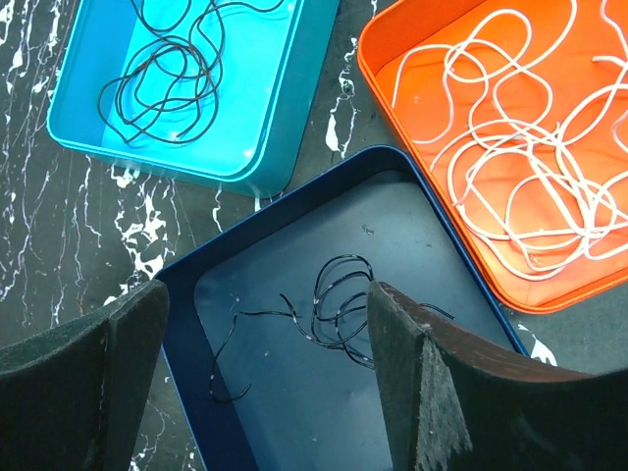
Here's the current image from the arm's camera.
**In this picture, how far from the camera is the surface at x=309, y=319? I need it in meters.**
It's 0.288 meters away.

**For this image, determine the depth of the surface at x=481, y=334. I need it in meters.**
It's 0.258 meters away.

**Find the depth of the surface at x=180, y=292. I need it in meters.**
0.298 meters.

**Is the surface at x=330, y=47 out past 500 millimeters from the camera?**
No.

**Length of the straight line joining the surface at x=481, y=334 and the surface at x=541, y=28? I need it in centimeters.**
They're about 19.0 centimeters apart.

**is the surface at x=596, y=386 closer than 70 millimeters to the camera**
Yes.

